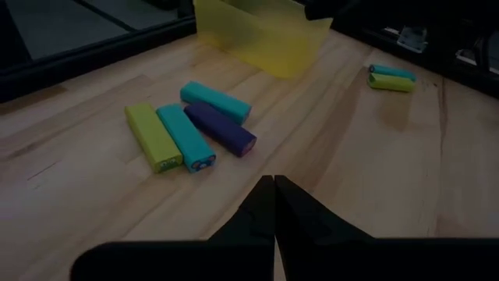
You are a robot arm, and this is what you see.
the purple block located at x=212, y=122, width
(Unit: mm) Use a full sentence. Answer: A grasp on the purple block located at x=212, y=122 requires a jaw opening of about 26 mm.
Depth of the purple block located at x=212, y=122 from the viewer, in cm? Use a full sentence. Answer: The purple block located at x=212, y=122 has a depth from the camera of 24.7 cm.
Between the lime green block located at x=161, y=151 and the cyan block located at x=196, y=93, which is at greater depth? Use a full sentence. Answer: As for the lime green block located at x=161, y=151 and the cyan block located at x=196, y=93, the farther away is the cyan block.
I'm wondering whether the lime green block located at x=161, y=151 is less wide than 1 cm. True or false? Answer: False.
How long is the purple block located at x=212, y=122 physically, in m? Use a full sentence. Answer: From one end to the other, the purple block located at x=212, y=122 is roughly 0.077 m.
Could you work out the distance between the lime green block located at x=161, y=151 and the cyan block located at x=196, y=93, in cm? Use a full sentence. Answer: The segment joining the lime green block located at x=161, y=151 and the cyan block located at x=196, y=93 has a length of 8.9 cm.
